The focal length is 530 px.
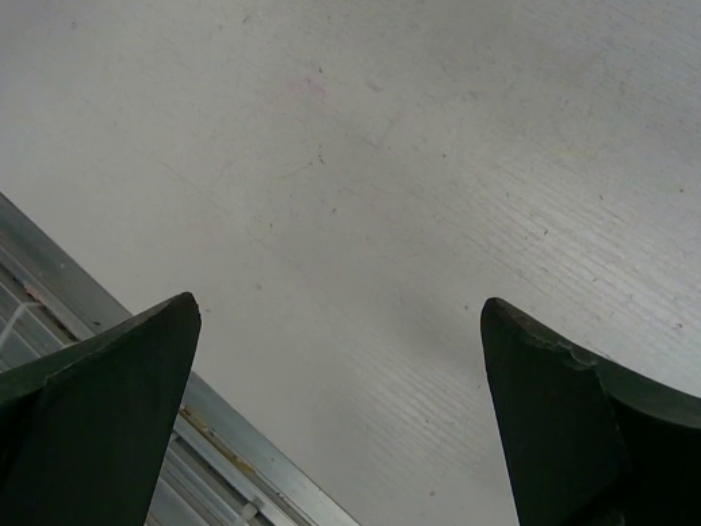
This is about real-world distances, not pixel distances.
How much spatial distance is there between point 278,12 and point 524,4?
154 mm

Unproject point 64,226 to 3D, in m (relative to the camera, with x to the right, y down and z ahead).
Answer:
(-0.202, -0.026, 0.375)

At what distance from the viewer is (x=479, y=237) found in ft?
0.960

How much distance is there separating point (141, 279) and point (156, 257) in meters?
0.018

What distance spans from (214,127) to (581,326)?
25.3cm

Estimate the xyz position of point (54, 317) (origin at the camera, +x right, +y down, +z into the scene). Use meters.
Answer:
(-0.209, 0.038, 0.376)

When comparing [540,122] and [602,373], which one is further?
[540,122]

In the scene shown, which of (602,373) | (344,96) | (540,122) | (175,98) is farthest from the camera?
(175,98)

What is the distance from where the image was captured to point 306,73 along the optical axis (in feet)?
1.085

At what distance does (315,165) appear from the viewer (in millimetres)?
324

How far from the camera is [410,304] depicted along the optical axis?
0.301 meters

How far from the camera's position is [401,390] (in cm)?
29.9

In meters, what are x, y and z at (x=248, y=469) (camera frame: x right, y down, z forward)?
(-0.062, 0.126, 0.326)

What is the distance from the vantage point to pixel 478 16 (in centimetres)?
30.2

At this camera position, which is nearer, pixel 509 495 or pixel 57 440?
pixel 57 440

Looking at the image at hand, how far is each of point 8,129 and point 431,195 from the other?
0.325 metres

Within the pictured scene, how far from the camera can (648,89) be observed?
27.3 cm

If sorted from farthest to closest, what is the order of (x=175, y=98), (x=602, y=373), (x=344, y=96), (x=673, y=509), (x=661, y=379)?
1. (x=175, y=98)
2. (x=344, y=96)
3. (x=661, y=379)
4. (x=602, y=373)
5. (x=673, y=509)

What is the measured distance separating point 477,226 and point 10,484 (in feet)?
0.841

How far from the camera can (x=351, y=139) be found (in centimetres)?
31.9

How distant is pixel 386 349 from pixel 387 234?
0.066 metres

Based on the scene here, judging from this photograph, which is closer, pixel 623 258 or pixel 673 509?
pixel 673 509

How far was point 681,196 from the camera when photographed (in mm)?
265
